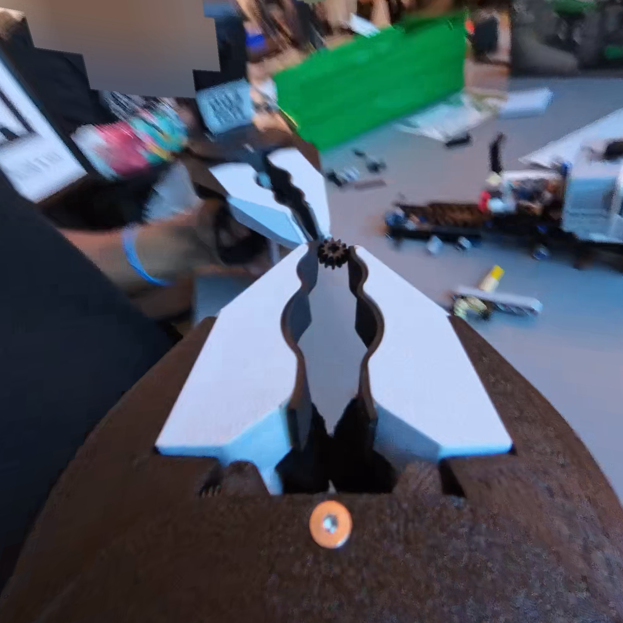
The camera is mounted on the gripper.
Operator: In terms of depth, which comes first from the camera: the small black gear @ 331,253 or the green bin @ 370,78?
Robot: The small black gear.
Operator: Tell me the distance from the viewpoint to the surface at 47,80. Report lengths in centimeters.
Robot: ~83 centimeters.
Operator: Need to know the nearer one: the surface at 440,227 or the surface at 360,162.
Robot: The surface at 440,227.
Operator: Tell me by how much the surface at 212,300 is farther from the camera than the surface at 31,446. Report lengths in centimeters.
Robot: ~17 centimeters.
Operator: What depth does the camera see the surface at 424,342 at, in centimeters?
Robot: ~9 centimeters.
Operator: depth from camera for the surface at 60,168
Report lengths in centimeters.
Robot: ~60 centimeters.
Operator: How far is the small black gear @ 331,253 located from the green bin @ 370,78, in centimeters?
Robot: ~47 centimeters.
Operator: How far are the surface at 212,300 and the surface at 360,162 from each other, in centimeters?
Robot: ~28 centimeters.
